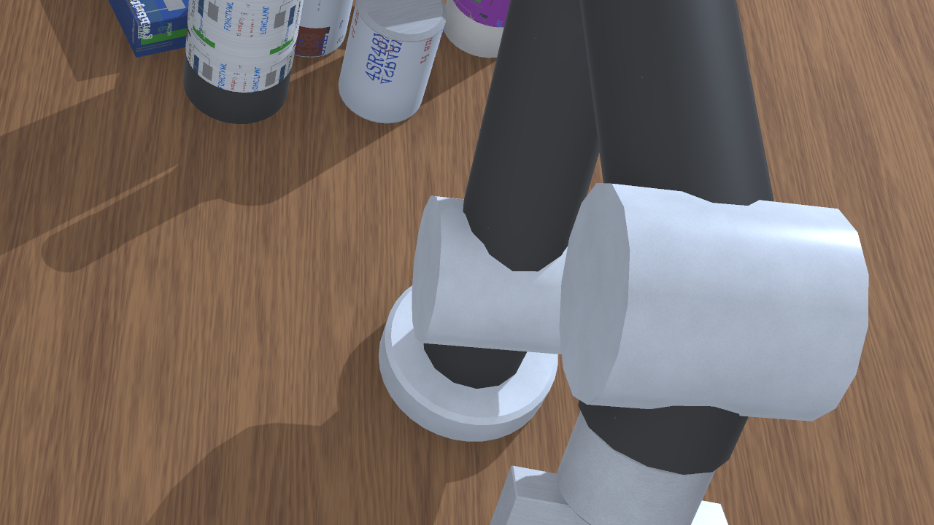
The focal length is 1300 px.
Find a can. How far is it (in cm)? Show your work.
Pixel: (390, 57)
Endpoints: (346, 47), (431, 66)
Apparent size = sqrt((431 - 346)^2 + (66 - 47)^2) = 87 px
Actual size: about 7.2 cm
Depth = focal length * actual size / apparent size = 1300 * 7.2 / 87 = 107.6 cm
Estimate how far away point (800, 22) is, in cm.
131.7
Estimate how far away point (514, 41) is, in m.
0.777
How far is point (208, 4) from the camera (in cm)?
98.2
